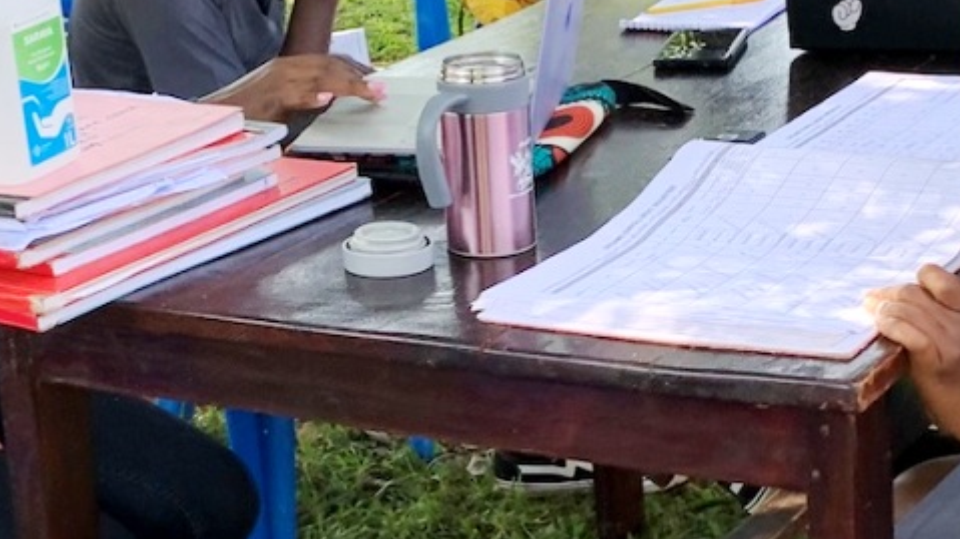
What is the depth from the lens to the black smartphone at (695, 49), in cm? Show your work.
Opposite edges: (657, 53), (745, 51)
Real span parallel to the image plane ~ 11.9 cm
Apparent span = sqrt((745 - 657)**2 + (53 - 51)**2) = 88 px
Focal length ~ 2100 px
Distance = focal length * real span / apparent span = 2100 * 11.9 / 88 = 284.0 cm
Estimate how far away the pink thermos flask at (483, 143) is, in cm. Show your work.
Opposite edges: (474, 51), (476, 260)
Real span parallel to the image plane ~ 19.9 cm
Apparent span = sqrt((476 - 474)**2 + (260 - 51)**2) = 209 px
Distance = focal length * real span / apparent span = 2100 * 19.9 / 209 = 200.0 cm
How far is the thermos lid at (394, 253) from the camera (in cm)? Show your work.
Opposite edges: (342, 249), (434, 250)
Real span parallel to the image plane ~ 8.8 cm
Apparent span = sqrt((434 - 342)**2 + (250 - 249)**2) = 92 px
Distance = focal length * real span / apparent span = 2100 * 8.8 / 92 = 200.9 cm
